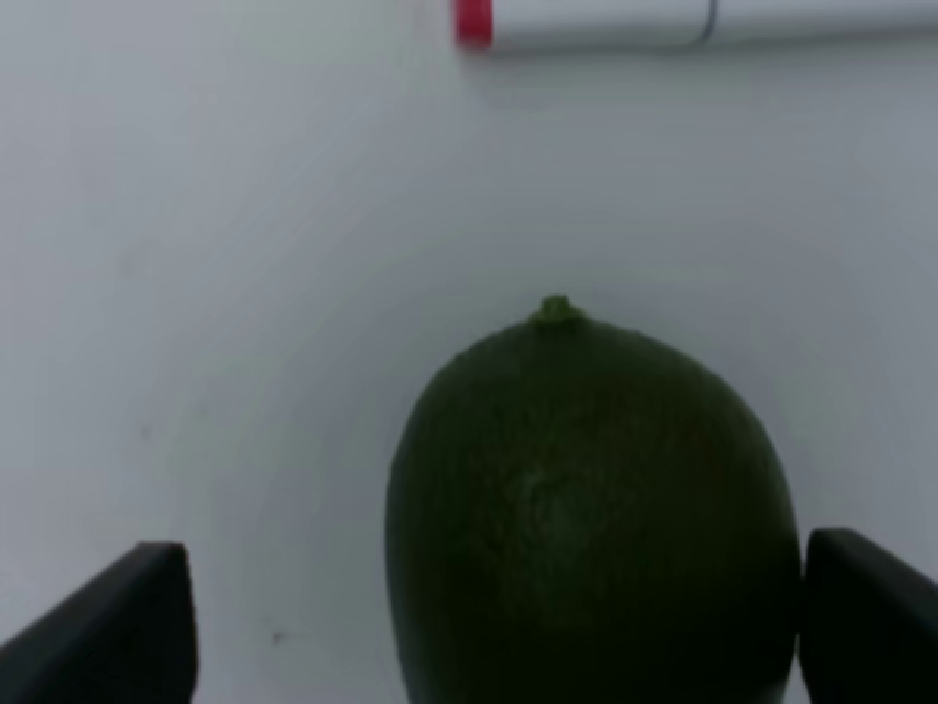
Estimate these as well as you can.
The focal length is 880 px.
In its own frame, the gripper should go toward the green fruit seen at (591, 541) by 8 mm right and 20 mm up.
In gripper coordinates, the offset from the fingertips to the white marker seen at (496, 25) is 0 mm left, 69 mm up and 44 mm forward.
